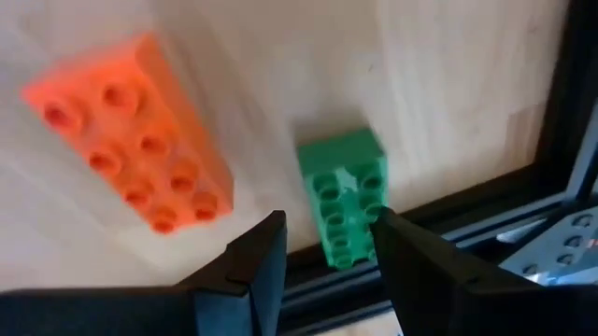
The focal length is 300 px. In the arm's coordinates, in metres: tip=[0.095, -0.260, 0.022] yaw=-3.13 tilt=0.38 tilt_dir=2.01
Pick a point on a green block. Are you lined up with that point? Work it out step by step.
Green block: at (345, 190)
Going straight down, the gripper lands at: (324, 205)
Offset right in the image ≈ 0.008 m
Offset up in the image ≈ 0.006 m
Image right, in the arm's axes = (cos(yaw), sin(yaw)) = (cos(-3.13), sin(-3.13)) = (-1.000, -0.012)
Image up, in the arm's axes = (-sin(yaw), cos(yaw)) = (0.012, -1.000)
Move = offset right × image right + offset up × image up = 0.008 × (-1.000, -0.012) + 0.006 × (0.012, -1.000) = (-0.008, -0.006) m
New position = tip + move = (0.095, -0.260) + (-0.008, -0.006) = (0.087, -0.266) m
Length of the move = √((-0.008)² + (-0.006)²) = 0.010 m
Lined up (within 0.02 m)? 0.010 < 0.02, so yes
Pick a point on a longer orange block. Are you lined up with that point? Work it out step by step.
Longer orange block: at (131, 131)
Going straight down, the gripper lands at: (324, 205)
Offset right in the image ≈ -0.057 m
Offset up in the image ≈ 0.038 m
Image right, in the arm's axes = (cos(yaw), sin(yaw)) = (cos(-3.13), sin(-3.13)) = (-1.000, -0.012)
Image up, in the arm's axes = (-sin(yaw), cos(yaw)) = (0.012, -1.000)
Move = offset right × image right + offset up × image up = -0.057 × (-1.000, -0.012) + 0.038 × (0.012, -1.000) = (0.057, -0.037) m
New position = tip + move = (0.095, -0.260) + (0.057, -0.037) = (0.152, -0.297) m
Length of the move = √(0.057² + (-0.037)²) = 0.068 m
Lined up (within 0.02 m)? 0.068 ≥ 0.02, so no
